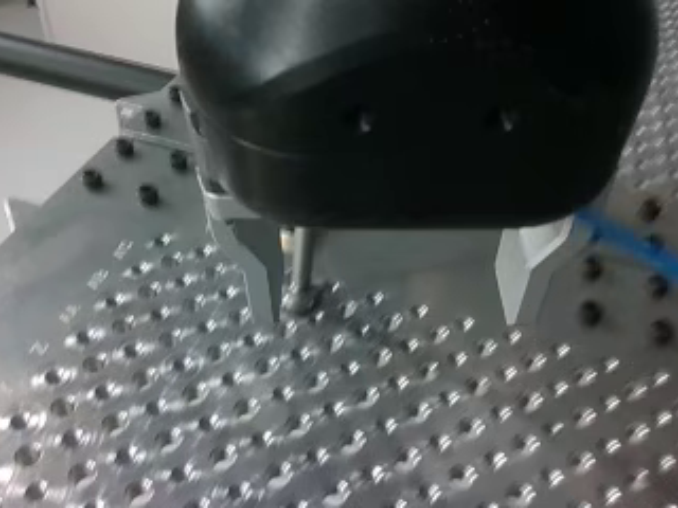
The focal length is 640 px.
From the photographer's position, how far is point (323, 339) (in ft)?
0.858

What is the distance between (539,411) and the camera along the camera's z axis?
24.7cm

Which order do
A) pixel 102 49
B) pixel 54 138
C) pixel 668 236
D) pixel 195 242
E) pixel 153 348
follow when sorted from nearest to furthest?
pixel 153 348 < pixel 195 242 < pixel 668 236 < pixel 54 138 < pixel 102 49

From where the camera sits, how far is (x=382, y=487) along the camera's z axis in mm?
218

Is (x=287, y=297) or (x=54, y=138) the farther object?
(x=54, y=138)

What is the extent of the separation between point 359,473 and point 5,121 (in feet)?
5.260

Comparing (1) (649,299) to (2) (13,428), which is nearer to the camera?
(2) (13,428)

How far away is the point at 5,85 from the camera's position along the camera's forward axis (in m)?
1.663

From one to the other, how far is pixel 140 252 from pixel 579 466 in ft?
0.652

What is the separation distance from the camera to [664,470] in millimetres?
233

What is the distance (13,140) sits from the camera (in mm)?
1502

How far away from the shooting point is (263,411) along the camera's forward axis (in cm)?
23.5

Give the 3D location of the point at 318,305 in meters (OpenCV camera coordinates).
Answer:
(-0.009, 0.022, 0.274)

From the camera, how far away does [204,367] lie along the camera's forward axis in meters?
0.246

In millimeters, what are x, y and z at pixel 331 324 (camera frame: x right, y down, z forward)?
(-3, 30, 267)

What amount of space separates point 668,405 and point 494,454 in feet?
0.258

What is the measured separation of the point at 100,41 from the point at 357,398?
1733 millimetres

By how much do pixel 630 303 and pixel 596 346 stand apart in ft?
0.114

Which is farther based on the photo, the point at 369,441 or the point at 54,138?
the point at 54,138

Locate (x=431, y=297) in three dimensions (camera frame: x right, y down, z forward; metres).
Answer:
(0.041, 0.019, 0.284)

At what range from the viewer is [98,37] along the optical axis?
67.81 inches

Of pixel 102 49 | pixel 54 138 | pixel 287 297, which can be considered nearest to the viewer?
pixel 287 297

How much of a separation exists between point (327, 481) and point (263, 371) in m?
0.051
